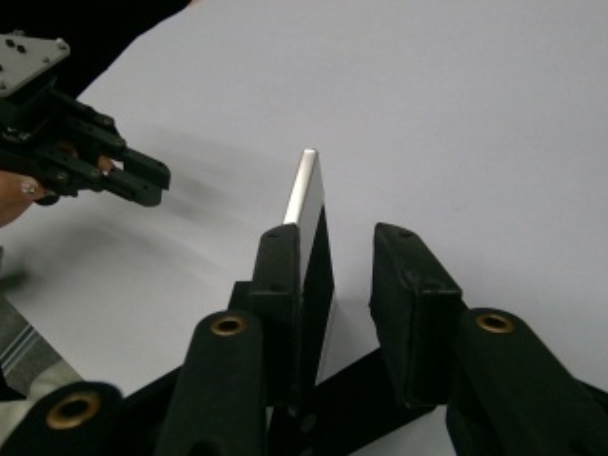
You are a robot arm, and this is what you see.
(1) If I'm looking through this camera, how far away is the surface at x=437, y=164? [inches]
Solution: 13.0 in.
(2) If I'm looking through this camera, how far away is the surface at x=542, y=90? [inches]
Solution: 13.2 in.
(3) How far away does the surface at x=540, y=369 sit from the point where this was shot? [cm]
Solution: 5.8 cm.
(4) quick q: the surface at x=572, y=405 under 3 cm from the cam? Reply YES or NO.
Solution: NO.
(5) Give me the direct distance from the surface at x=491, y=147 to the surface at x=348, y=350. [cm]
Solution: 19.1 cm.
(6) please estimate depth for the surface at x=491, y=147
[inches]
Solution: 12.6 in.
